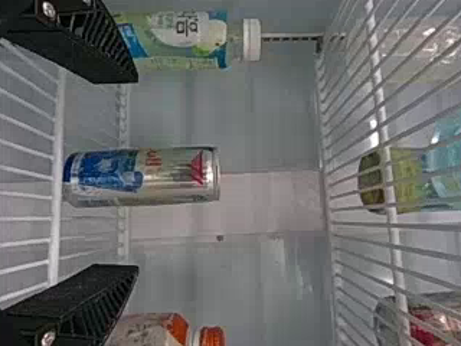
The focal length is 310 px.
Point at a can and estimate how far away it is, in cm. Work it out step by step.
Position in the image: (124, 176)
Opposite edges: (63, 179), (218, 174)
Span in the image = √((218 - 63)² + (179 - 174)²) = 155 px
Actual span ≈ 13.1 cm
Depth = focal length · actual span / span in the image = 310 · 13.1 / 155 = 26.2 cm
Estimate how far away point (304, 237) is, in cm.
43.8
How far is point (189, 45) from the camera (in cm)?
29.7
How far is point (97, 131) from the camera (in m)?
0.40
